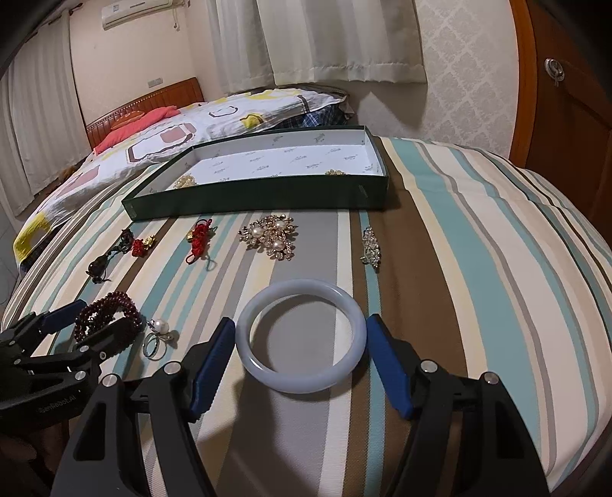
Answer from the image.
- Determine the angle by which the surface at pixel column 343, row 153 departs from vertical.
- 90°
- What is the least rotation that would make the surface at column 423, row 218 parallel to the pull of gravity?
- 90°
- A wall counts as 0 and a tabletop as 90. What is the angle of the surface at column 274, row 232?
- 72°
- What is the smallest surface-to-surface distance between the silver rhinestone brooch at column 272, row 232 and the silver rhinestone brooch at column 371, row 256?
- 2.0 in
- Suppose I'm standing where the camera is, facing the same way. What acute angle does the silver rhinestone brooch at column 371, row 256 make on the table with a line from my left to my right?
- 80°
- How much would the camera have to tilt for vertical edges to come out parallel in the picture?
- 42°
